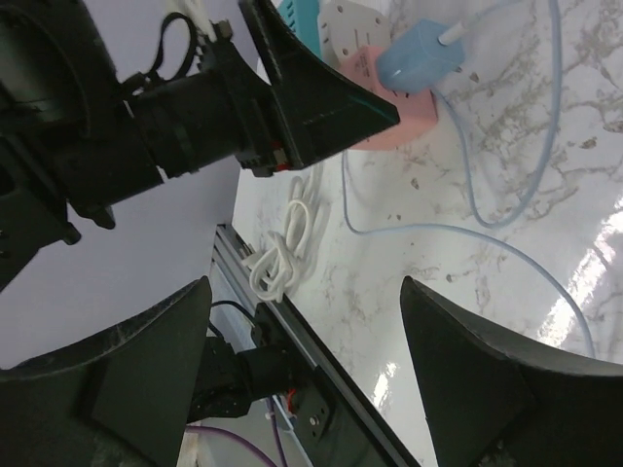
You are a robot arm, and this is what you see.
> Which of the image's two halves, right or left, should you print if you want the blue plug at pixel 416,60 out of the print?
left
> If a printer prints this photo starting from its top edge, which of the white adaptor at pixel 348,24 or the pink cube socket at pixel 416,107 gets printed first?
the white adaptor
> Scanning this photo from bottom to top, which do you reach first, the pink cube socket at pixel 416,107 or the white adaptor at pixel 348,24?
the pink cube socket
> Say the blue plug at pixel 416,60 is blown rightward. Does it drift toward the middle or the edge of the image?
the edge
